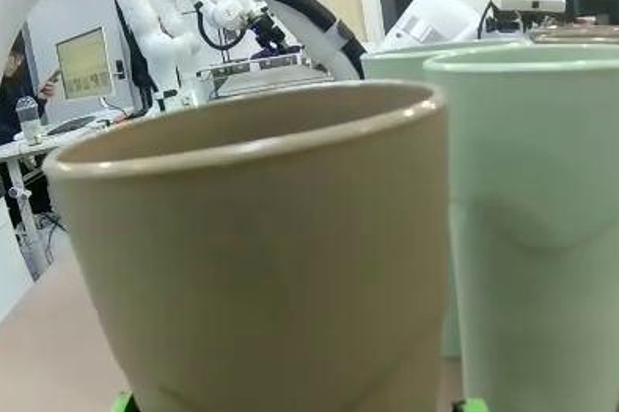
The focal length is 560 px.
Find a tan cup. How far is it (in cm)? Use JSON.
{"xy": [261, 236], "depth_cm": 7.4}
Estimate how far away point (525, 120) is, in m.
0.142
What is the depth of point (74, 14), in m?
3.661
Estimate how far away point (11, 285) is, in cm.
69.4
